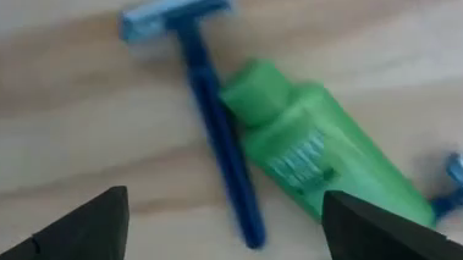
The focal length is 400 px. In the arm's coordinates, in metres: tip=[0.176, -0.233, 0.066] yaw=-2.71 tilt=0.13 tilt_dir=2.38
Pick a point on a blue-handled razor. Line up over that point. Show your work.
Blue-handled razor: pixel (205, 106)
Spot straight below the gripper: (208, 116)
Error right in the picture ≈ -0.001 m
Error up in the picture ≈ 0.004 m
Picture right, in the arm's axes = (cos(yaw), sin(yaw)) = (cos(-2.71), sin(-2.71)) = (-0.908, -0.418)
Picture up, in the arm's axes = (-sin(yaw), cos(yaw)) = (0.418, -0.908)
Move = error right × picture right + error up × picture up = -0.001 × (-0.908, -0.418) + 0.004 × (0.418, -0.908) = (0.003, -0.003) m
New position = tip + move = (0.176, -0.233) + (0.003, -0.003) = (0.179, -0.236) m
Distance to move = √(0.003² + (-0.003)²) = 0.004 m
Lined up already (within 0.02 m)? 0.004 < 0.02, so yes
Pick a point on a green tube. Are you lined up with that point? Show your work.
Green tube: pixel (315, 156)
Spot straight below the gripper: (208, 116)
Error right in the picture ≈ 0.040 m
Error up in the picture ≈ -0.011 m
Picture right, in the arm's axes = (cos(yaw), sin(yaw)) = (cos(-2.71), sin(-2.71)) = (-0.908, -0.418)
Picture up, in the arm's axes = (-sin(yaw), cos(yaw)) = (0.418, -0.908)
Move = error right × picture right + error up × picture up = 0.040 × (-0.908, -0.418) + (-0.011) × (0.418, -0.908) = (-0.041, -0.007) m
New position = tip + move = (0.176, -0.233) + (-0.041, -0.007) = (0.135, -0.240) m
Distance to move = √((-0.041)² + (-0.007)²) = 0.042 m
Lined up (within 0.02 m)? 0.042 ≥ 0.02, so no
